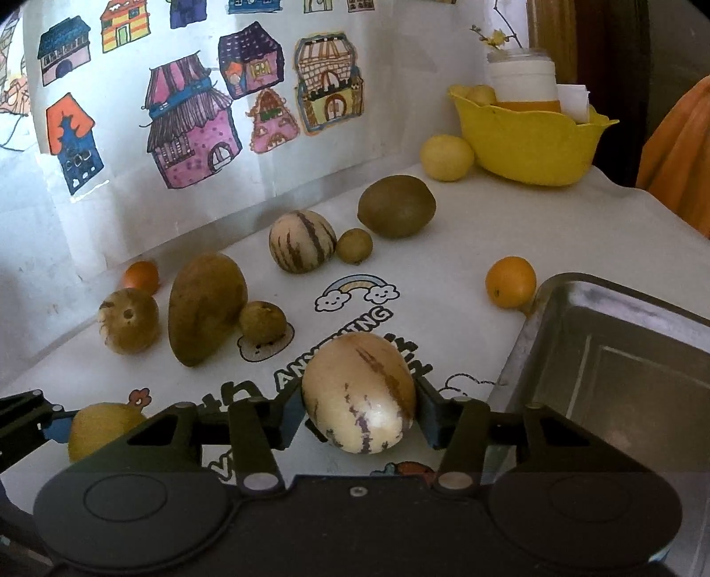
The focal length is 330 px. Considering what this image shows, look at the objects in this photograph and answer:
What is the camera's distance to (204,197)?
25.9 cm

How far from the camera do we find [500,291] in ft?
0.658

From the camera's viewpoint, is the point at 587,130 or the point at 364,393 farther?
the point at 587,130

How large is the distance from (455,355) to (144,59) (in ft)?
1.034

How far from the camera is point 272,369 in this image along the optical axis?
0.642ft

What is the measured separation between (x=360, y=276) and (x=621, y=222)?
30.0 centimetres

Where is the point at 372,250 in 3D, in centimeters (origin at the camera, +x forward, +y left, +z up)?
(27.6, -1.2, 4.6)

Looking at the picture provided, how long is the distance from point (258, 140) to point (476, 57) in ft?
1.170

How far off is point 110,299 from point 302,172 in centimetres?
21.4

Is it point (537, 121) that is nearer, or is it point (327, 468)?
point (327, 468)

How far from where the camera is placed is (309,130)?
11.35 inches

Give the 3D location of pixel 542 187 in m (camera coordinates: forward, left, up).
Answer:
(0.340, -0.224, 0.144)

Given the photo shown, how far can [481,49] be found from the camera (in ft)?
1.180

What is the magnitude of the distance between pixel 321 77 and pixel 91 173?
22.9 centimetres

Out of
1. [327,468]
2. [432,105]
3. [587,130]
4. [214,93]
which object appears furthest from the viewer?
[432,105]

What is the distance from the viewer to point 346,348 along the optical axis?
123mm

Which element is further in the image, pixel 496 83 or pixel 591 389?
pixel 496 83

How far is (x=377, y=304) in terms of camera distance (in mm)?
229

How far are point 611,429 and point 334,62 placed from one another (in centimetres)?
37.3

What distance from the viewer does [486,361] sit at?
18.2 cm

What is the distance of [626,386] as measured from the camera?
0.480 feet

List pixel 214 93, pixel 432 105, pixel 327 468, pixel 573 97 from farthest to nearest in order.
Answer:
pixel 432 105, pixel 573 97, pixel 214 93, pixel 327 468

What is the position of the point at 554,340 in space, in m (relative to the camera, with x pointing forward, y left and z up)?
(0.181, -0.123, -0.022)
